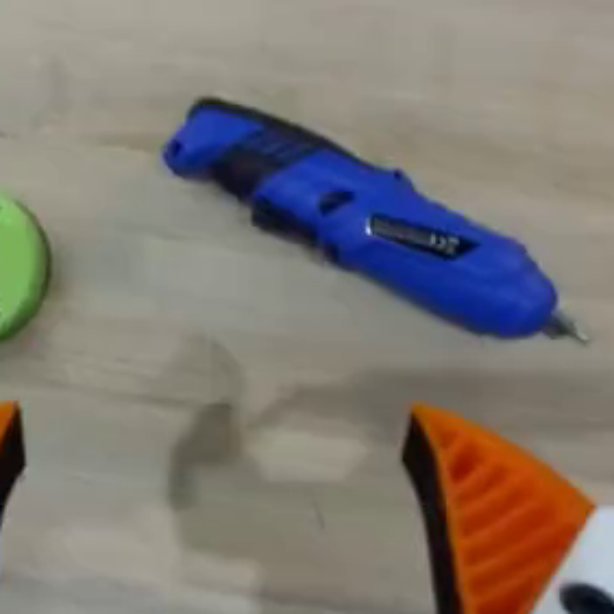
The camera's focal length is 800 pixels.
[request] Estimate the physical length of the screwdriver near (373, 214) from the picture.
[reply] Around 22.3 centimeters, longest side.
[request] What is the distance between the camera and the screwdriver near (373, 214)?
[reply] Approximately 38.6 centimeters.
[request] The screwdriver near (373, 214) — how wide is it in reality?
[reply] Approximately 5.1 centimeters.
